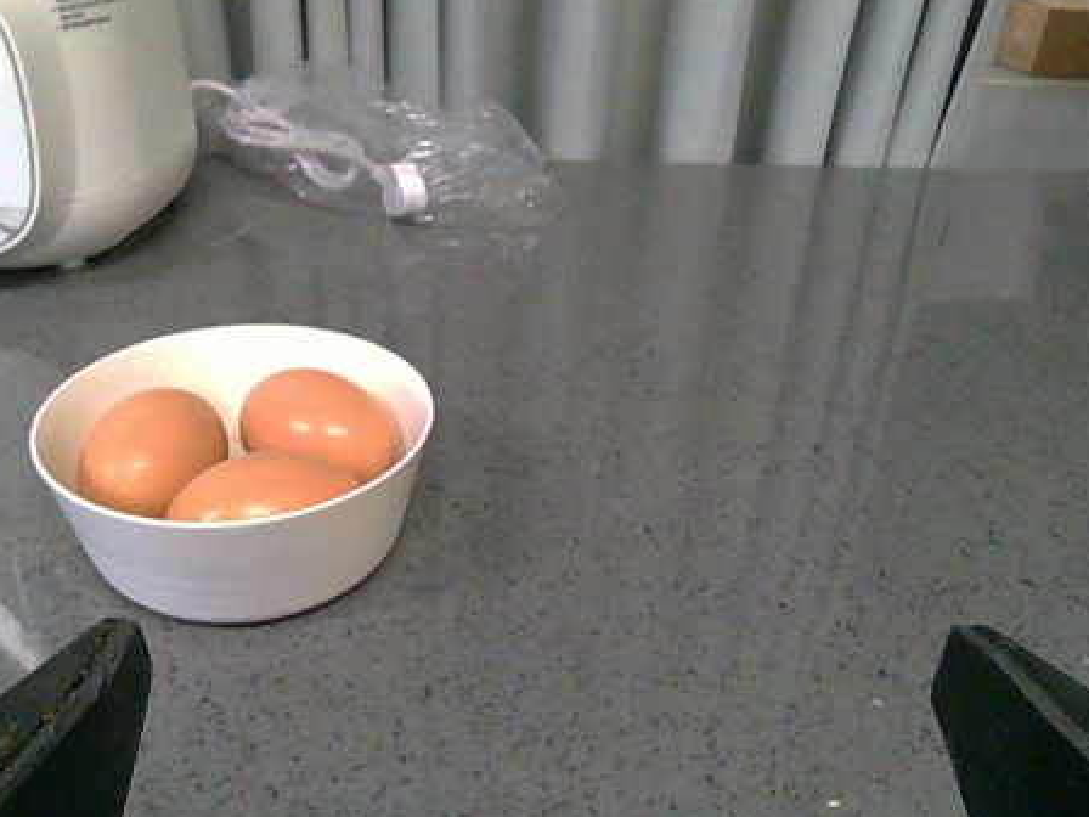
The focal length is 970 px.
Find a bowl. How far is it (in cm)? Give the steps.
Pixel: (263, 567)
Endpoints: (40, 474), (414, 474)
Span in pixels = 414 - 40 = 374 px
Actual span ~ 10.5 cm
Distance = focal length * actual span / span in pixels = 970 * 10.5 / 374 = 27.2 cm
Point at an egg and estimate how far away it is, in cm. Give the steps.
Pixel: (302, 409)
Endpoints: (245, 399), (400, 442)
Span in pixels = sqrt((400 - 245)**2 + (442 - 399)**2) = 161 px
Actual span ~ 5.4 cm
Distance = focal length * actual span / span in pixels = 970 * 5.4 / 161 = 32.5 cm
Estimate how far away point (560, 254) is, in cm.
55.0
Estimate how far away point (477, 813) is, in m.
0.225
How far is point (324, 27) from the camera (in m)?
0.666
